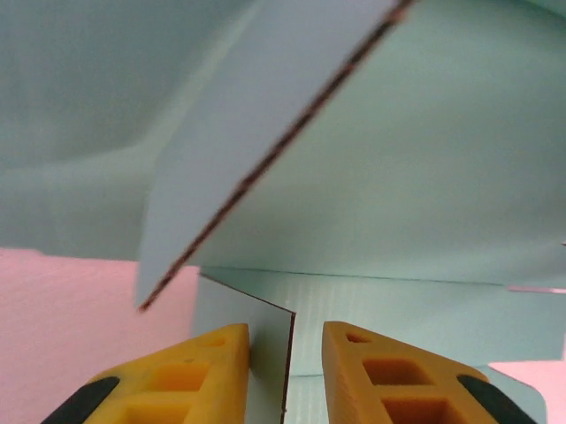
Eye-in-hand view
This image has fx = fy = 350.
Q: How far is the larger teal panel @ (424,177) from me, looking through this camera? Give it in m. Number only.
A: 0.169
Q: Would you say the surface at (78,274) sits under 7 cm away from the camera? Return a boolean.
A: False
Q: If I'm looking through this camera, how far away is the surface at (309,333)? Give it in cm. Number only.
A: 13.8
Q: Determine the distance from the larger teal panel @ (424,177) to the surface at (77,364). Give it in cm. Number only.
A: 16.1
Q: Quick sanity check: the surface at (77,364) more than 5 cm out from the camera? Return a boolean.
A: True
